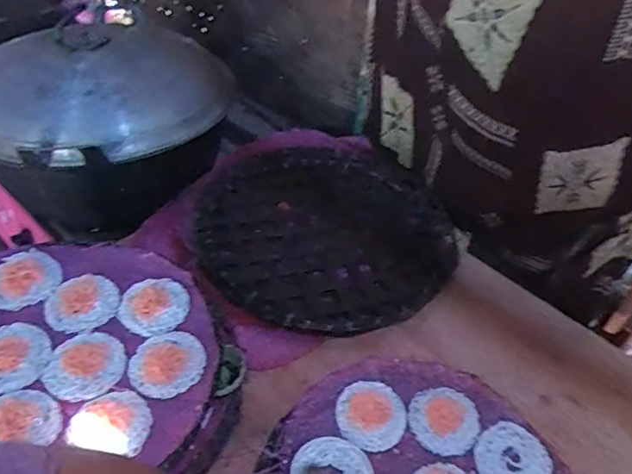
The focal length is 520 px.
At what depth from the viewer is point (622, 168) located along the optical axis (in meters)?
0.666

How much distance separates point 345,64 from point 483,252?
0.561 metres

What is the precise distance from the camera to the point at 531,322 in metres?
0.760

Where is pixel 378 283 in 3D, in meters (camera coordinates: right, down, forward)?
(0.091, 0.069, 0.767)

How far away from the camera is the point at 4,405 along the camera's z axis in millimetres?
528

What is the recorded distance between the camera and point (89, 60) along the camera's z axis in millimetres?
864

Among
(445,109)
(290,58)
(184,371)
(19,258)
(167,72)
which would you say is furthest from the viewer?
(290,58)

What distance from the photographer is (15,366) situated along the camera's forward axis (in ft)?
1.831

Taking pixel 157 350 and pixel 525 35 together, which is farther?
pixel 525 35

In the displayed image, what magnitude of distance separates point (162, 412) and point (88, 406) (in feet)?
0.241

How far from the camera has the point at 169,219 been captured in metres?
0.815

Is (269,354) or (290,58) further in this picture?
(290,58)

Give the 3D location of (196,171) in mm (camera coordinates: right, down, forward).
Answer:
(-209, -115, 916)

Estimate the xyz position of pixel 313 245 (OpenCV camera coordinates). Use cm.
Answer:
(-0.4, 1.3, 81.2)

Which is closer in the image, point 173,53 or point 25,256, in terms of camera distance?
point 25,256

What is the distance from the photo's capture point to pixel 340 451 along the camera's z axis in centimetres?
58.1

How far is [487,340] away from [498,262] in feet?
0.680

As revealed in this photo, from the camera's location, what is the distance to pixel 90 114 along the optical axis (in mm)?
796

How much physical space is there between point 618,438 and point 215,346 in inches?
19.87

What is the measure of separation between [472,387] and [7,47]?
3.148 ft

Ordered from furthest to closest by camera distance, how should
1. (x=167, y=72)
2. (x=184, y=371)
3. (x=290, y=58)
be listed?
(x=290, y=58), (x=167, y=72), (x=184, y=371)

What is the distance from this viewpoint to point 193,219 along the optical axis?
2.646ft

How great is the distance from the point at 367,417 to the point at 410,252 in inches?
11.58
